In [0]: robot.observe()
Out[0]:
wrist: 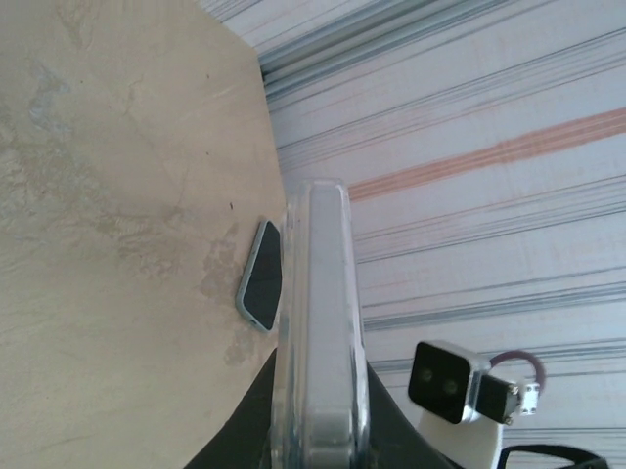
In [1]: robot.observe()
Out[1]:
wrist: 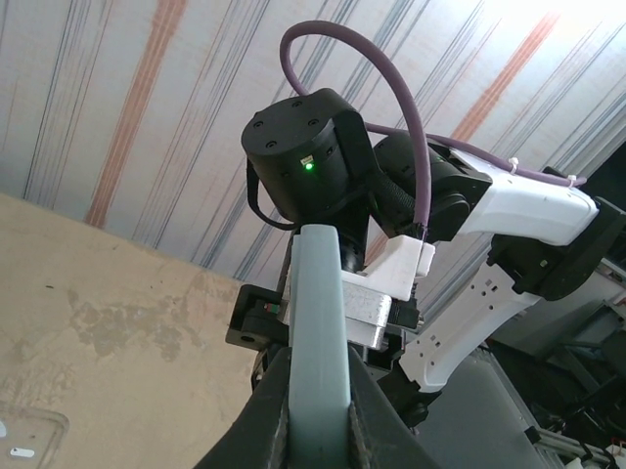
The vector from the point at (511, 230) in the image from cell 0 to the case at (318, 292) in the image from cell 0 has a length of 57 cm.
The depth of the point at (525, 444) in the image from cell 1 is 81 cm.
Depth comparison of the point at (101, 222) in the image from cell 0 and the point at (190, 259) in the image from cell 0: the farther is the point at (190, 259) in the image from cell 0.
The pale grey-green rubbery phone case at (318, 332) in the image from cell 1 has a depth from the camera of 8 cm.
